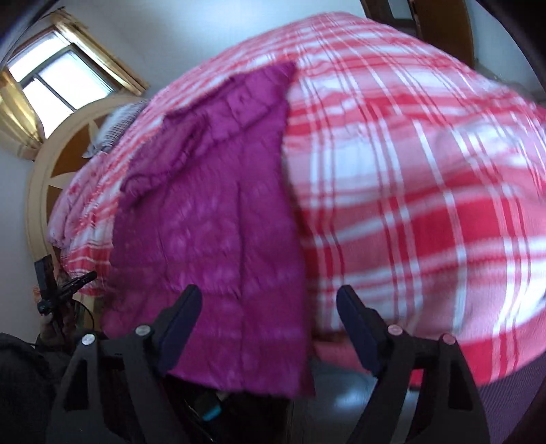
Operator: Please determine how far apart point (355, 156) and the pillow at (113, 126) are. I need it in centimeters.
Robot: 164.7 cm
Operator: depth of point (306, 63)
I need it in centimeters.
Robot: 27.3 cm
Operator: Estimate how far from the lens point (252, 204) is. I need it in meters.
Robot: 0.170 m
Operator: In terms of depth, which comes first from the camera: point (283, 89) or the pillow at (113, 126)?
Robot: point (283, 89)
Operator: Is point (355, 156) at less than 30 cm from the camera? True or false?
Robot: true
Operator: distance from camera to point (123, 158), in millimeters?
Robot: 568 mm
